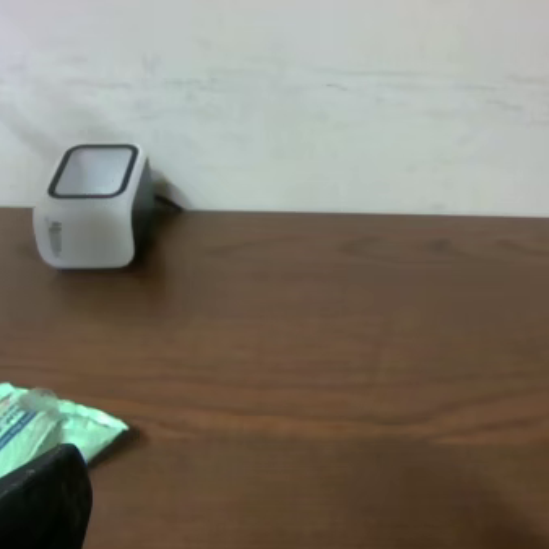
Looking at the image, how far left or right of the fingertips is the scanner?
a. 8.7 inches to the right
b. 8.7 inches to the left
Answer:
b
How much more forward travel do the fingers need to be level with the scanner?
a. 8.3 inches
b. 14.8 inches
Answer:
b
